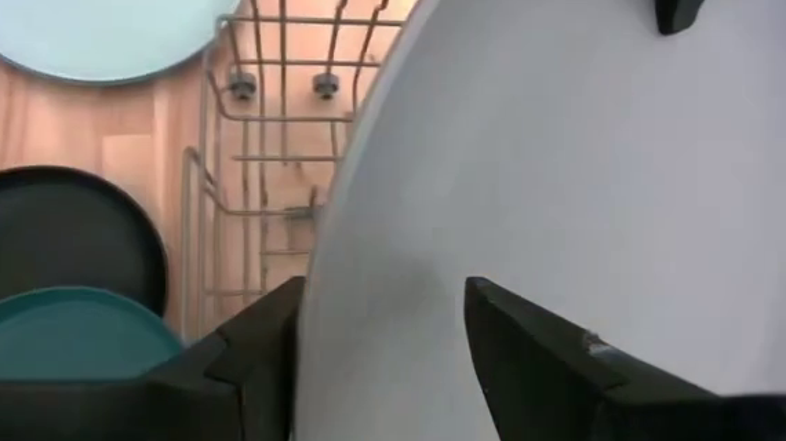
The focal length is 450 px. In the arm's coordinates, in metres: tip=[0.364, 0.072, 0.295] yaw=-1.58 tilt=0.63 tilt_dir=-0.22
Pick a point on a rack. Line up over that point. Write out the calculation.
Rack: at (251, 233)
Spot straight below the gripper: (390, 289)
Offset right in the image ≈ -0.052 m
Offset up in the image ≈ 0.075 m
Image right, in the arm's axes = (cos(yaw), sin(yaw)) = (cos(-1.58), sin(-1.58)) = (-0.009, -1.000)
Image up, in the arm's axes = (-sin(yaw), cos(yaw)) = (1.000, -0.009)
Move = offset right × image right + offset up × image up = -0.052 × (-0.009, -1.000) + 0.075 × (1.000, -0.009) = (0.075, 0.051) m
Target = tip + move = (0.364, 0.072) + (0.075, 0.051) = (0.439, 0.123) m
Length of the move = √(0.075² + 0.051²) = 0.091 m
Lined up already (within 0.02 m)? 0.091 ≥ 0.02, so no
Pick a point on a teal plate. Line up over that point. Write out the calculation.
Teal plate: at (58, 334)
Spot straight below the gripper: (390, 289)
Offset right in the image ≈ -0.181 m
Offset up in the image ≈ -0.013 m
Image right, in the arm's axes = (cos(yaw), sin(yaw)) = (cos(-1.58), sin(-1.58)) = (-0.009, -1.000)
Image up, in the arm's axes = (-sin(yaw), cos(yaw)) = (1.000, -0.009)
Move = offset right × image right + offset up × image up = -0.181 × (-0.009, -1.000) + (-0.013) × (1.000, -0.009) = (-0.011, 0.181) m
Target = tip + move = (0.364, 0.072) + (-0.011, 0.181) = (0.353, 0.253) m
Length of the move = √((-0.011)² + 0.181²) = 0.181 m
Lined up already (within 0.02 m)? 0.181 ≥ 0.02, so no
